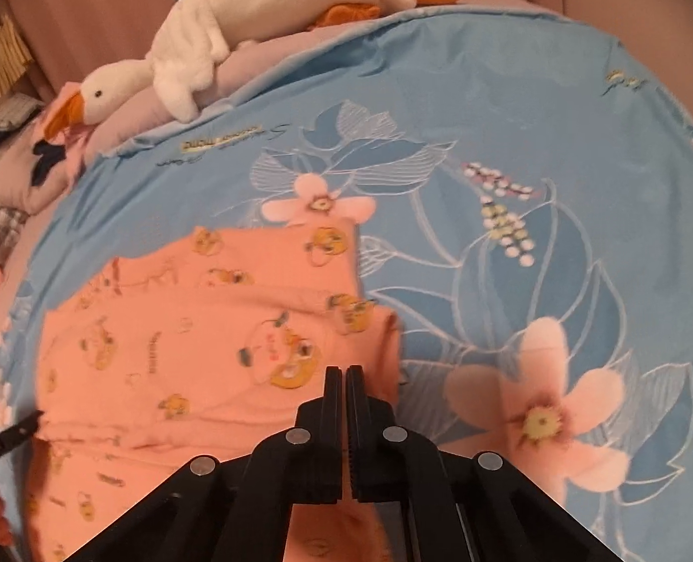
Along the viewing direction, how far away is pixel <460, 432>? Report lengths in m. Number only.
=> 0.122
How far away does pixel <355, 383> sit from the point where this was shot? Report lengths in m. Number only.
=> 0.104
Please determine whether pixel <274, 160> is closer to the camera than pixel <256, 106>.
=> yes
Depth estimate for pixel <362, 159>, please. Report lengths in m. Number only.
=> 0.246
